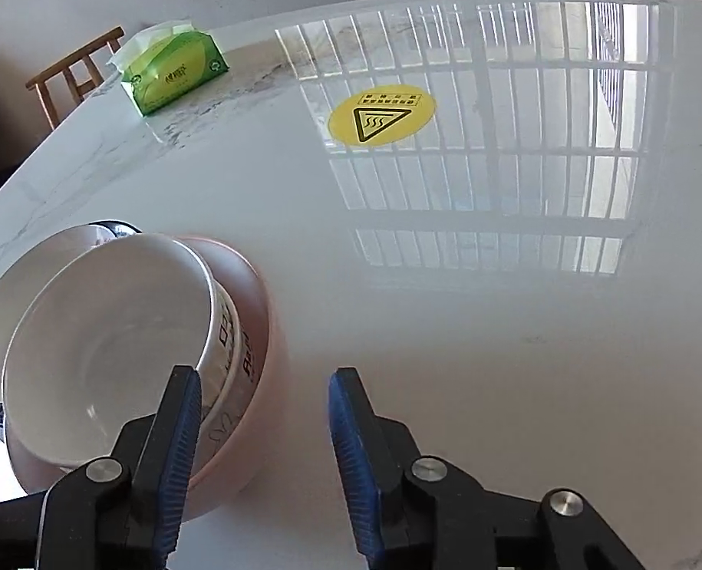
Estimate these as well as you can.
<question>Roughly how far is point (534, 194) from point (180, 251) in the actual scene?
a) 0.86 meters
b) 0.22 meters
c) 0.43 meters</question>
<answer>b) 0.22 meters</answer>
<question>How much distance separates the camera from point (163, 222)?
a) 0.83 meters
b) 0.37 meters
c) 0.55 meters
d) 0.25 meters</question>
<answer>b) 0.37 meters</answer>
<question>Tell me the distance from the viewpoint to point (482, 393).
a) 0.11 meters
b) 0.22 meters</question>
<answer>b) 0.22 meters</answer>
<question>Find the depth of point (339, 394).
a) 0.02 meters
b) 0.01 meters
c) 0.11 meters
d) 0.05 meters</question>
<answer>c) 0.11 meters</answer>
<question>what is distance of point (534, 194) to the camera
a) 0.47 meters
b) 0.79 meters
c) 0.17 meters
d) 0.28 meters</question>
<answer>d) 0.28 meters</answer>
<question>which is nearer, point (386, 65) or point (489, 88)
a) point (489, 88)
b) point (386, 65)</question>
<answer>a) point (489, 88)</answer>
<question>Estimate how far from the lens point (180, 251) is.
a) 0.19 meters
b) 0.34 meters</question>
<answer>a) 0.19 meters</answer>
